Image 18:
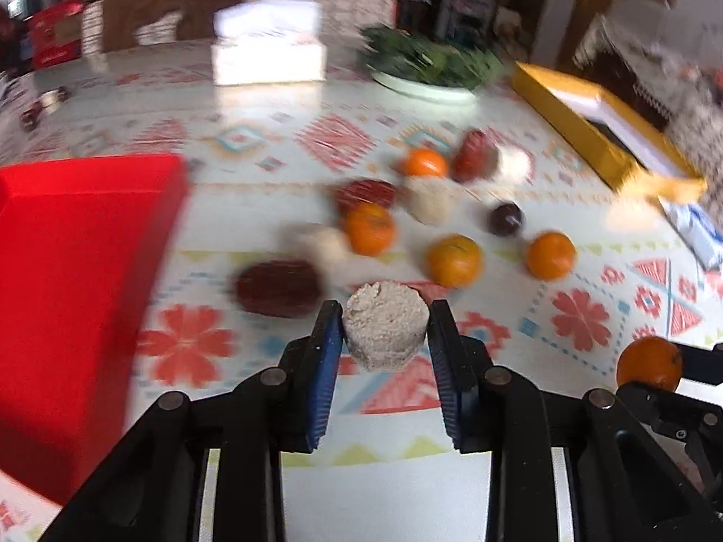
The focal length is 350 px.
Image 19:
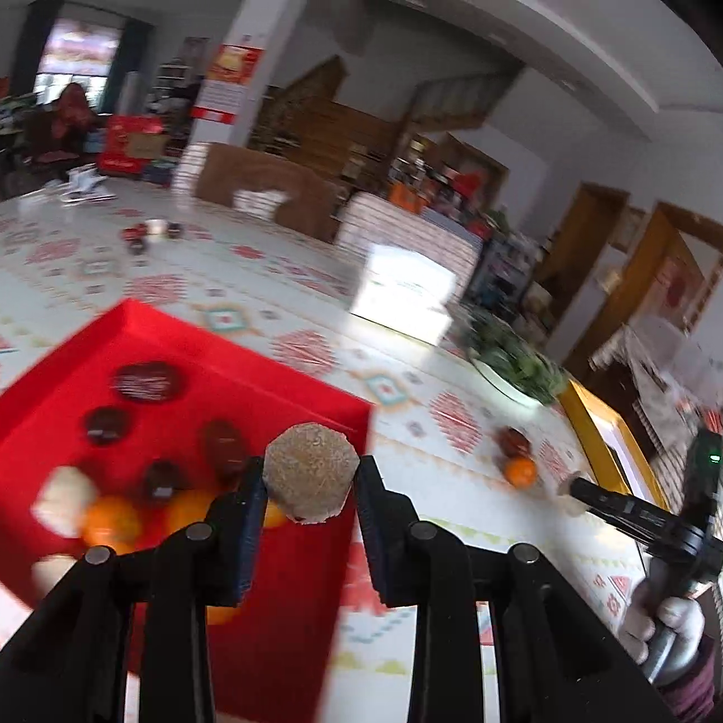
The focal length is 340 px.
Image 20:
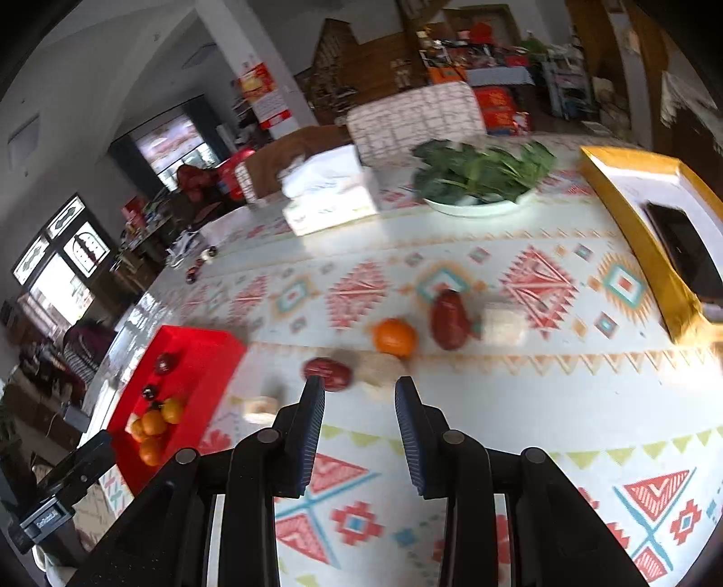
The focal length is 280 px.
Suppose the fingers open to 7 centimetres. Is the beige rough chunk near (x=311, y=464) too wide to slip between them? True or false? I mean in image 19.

False.

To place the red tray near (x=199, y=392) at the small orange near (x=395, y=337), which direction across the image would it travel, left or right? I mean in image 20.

Right.

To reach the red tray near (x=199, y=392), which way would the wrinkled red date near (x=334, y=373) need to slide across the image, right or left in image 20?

Left.

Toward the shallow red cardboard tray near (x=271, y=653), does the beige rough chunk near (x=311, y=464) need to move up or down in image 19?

Down.

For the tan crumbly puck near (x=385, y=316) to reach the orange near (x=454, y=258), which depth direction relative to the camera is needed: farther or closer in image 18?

Farther.

